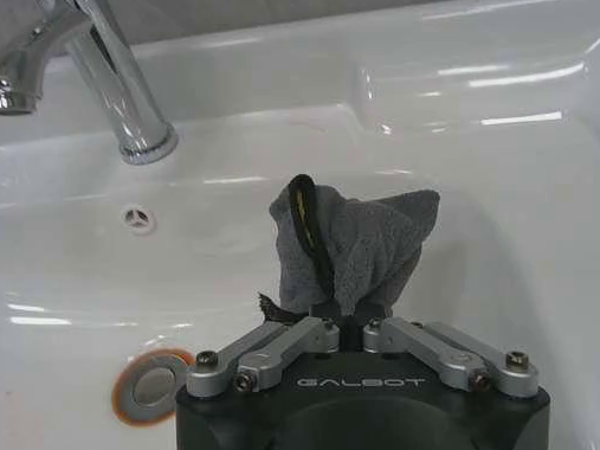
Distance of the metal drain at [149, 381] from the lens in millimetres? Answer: 378 mm
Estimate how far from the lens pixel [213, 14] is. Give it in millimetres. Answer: 382 mm
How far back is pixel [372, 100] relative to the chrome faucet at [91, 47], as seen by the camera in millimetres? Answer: 50 mm
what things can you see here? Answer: a gray cloth, a chrome faucet, a drain and a white sink.
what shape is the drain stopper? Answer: round, like a disc
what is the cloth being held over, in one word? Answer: sink
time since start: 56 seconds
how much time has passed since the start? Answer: 56 seconds
